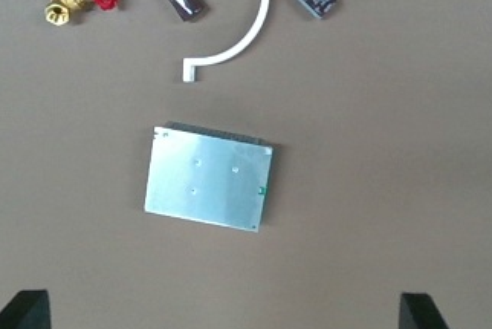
Tell me the width of the silver box at [207, 175] in the real world.
a) 13.0 cm
b) 23.0 cm
c) 4.2 cm
d) 7.4 cm
a
Find the depth of the silver box at [207, 175].
a) 26.6 cm
b) 64.8 cm
c) 101.2 cm
d) 41.5 cm
b
